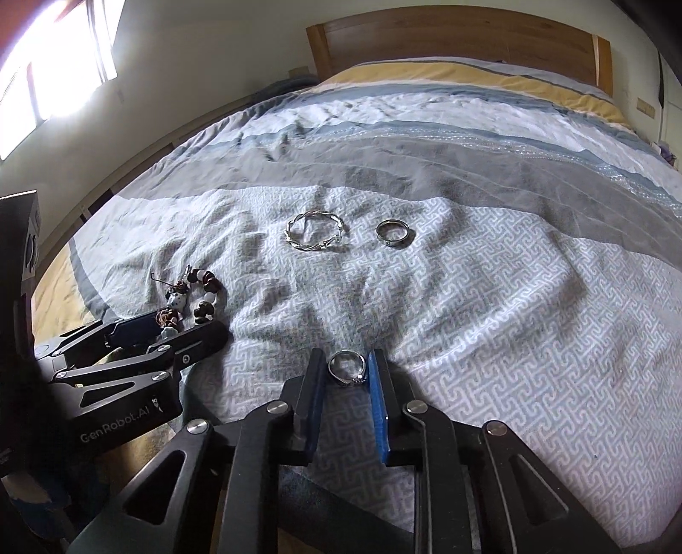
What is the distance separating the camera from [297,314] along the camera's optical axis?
12.8cm

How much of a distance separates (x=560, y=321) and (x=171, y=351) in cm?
18.3

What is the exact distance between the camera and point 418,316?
11.5 centimetres

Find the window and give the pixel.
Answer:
(64, 64)

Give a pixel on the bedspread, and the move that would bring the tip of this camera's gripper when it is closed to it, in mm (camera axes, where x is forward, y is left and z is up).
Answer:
[469,320], offset (-22, -53, 23)

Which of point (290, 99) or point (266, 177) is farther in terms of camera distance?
point (290, 99)

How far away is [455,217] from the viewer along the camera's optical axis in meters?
0.151

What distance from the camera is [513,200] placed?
15.4 cm

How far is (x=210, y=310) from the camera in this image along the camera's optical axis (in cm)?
13.9

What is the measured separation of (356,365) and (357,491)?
53mm

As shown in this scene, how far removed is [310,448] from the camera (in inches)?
2.58

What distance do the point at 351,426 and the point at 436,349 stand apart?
0.046 m

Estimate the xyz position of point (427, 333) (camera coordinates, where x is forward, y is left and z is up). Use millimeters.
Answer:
(109, -34, -18)

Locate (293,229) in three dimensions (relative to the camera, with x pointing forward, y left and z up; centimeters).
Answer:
(17.6, 3.7, 4.2)

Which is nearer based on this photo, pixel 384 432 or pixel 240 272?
pixel 384 432

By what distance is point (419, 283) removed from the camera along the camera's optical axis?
127mm

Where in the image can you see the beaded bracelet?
(209, 296)

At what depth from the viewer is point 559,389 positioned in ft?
0.246

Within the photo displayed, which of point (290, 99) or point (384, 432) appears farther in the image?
point (290, 99)

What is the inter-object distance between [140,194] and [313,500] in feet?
2.117
